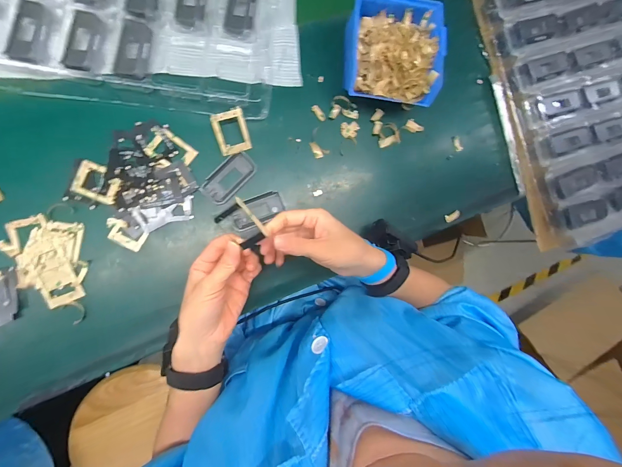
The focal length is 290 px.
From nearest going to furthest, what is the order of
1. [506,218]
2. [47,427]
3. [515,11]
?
[515,11]
[47,427]
[506,218]

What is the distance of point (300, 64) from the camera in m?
0.408

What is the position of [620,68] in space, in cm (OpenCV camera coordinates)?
(52.5, -28.0, 49.4)

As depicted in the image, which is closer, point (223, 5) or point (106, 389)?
point (223, 5)

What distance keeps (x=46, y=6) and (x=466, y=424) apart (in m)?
0.612

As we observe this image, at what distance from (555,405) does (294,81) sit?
44.1cm

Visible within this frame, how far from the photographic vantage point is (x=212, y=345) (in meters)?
0.299

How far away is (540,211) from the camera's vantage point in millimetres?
481

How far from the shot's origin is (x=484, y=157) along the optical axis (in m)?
0.483

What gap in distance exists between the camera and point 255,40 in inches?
15.12

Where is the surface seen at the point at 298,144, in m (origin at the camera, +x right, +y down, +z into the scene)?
(-0.018, -0.126, 0.404)

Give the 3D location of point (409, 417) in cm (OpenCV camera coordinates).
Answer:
(7.7, 14.5, 22.8)

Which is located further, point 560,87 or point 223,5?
point 560,87

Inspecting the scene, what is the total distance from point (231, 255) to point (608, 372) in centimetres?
142.2

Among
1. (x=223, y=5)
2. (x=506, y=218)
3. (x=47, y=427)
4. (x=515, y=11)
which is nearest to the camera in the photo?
(x=223, y=5)

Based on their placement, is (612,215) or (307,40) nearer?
(307,40)

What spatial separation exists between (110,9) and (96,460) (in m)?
0.833

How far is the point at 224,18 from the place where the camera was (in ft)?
1.234

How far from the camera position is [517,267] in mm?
1263

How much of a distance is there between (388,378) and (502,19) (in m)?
0.548

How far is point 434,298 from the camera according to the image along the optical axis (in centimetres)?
40.4

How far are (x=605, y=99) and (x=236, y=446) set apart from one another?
74.0cm

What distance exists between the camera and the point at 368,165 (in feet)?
1.403
